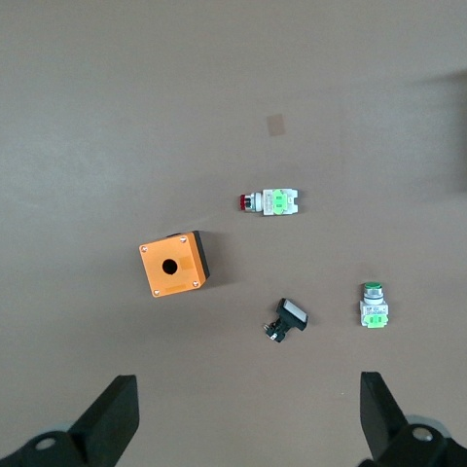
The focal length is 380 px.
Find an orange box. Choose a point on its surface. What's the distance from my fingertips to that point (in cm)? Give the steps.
Where the fingertips would meet: at (251, 380), depth: about 16.4 cm
Orange box: at (173, 260), depth: about 51.9 cm
Ahead = object depth - fingertip depth = 51.9 - 16.4 = 35.5 cm
Right of the fingertips: about -13.0 cm
Down from the fingertips: about -3.1 cm
Distance = sqrt(ahead^2 + right^2 + down^2) = sqrt(35.5^2 + (-13.0)^2 + (-3.1)^2) = 37.9 cm
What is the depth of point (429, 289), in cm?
57.4
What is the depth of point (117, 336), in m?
0.607
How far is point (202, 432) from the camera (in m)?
0.626
